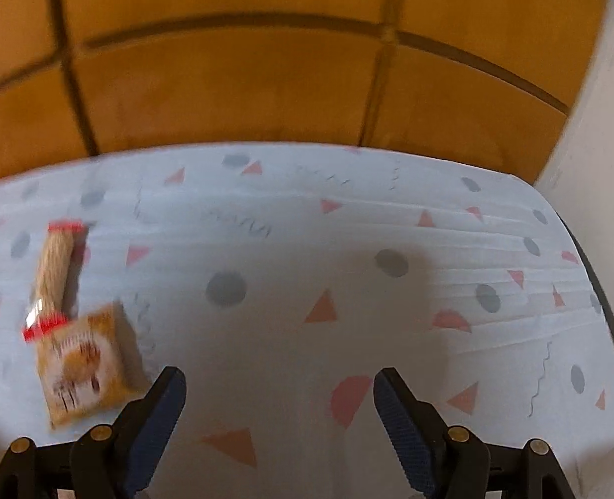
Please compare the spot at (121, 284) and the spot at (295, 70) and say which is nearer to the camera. spot at (121, 284)
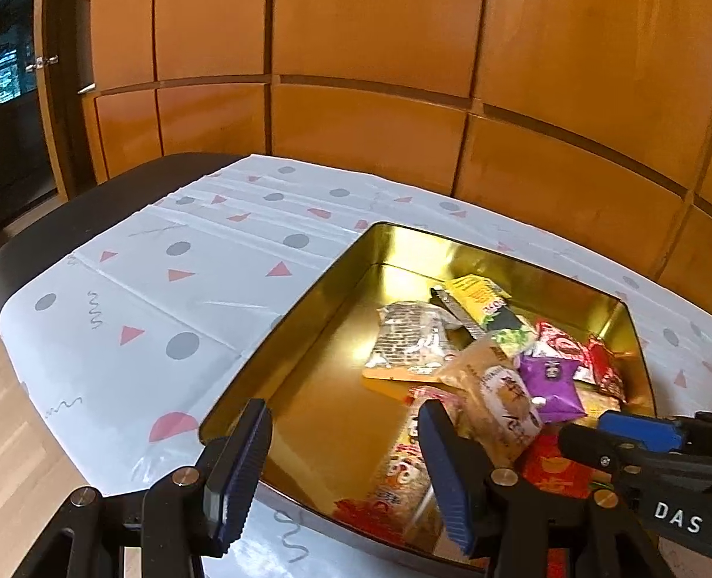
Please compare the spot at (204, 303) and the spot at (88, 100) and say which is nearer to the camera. spot at (204, 303)
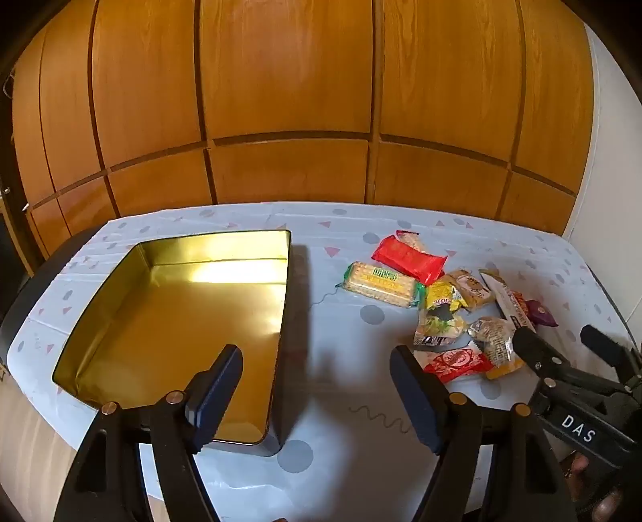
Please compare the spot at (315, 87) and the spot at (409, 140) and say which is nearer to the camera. spot at (315, 87)
